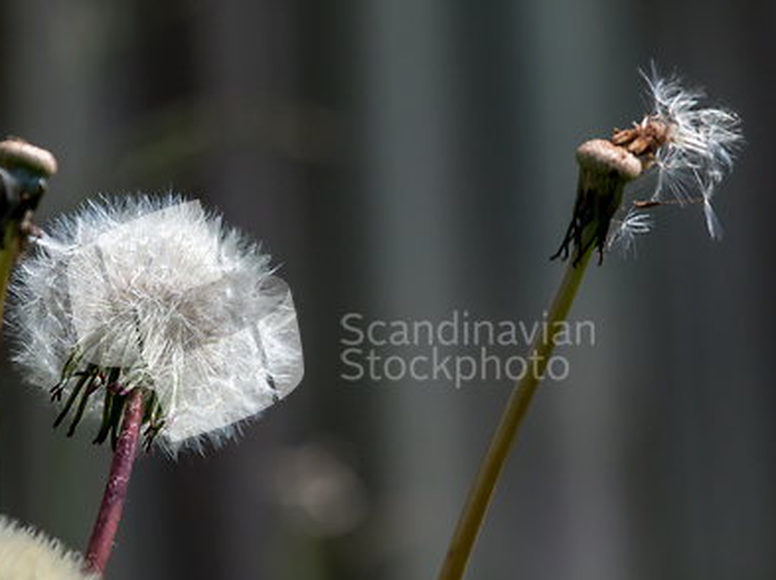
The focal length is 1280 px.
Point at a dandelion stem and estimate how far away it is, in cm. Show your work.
Location: (115, 484)
Edges: (95, 571), (139, 387)
Span in pixels = sqrt((139 - 95)^2 + (571 - 387)^2) = 189 px
Actual span ≈ 2.4 cm
Depth = focal length * actual span / span in pixels = 1280 * 2.4 / 189 = 16.3 cm
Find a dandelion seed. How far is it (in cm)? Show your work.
Location: (155, 320)
Edges: (16, 275), (301, 367)
Span in pixels = sqrt((301 - 16)^2 + (367 - 275)^2) = 299 px
Actual span ≈ 4.7 cm
Depth = focal length * actual span / span in pixels = 1280 * 4.7 / 299 = 20.1 cm
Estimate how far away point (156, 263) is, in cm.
20.8
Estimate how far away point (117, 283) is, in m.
0.203
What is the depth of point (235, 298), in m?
0.202
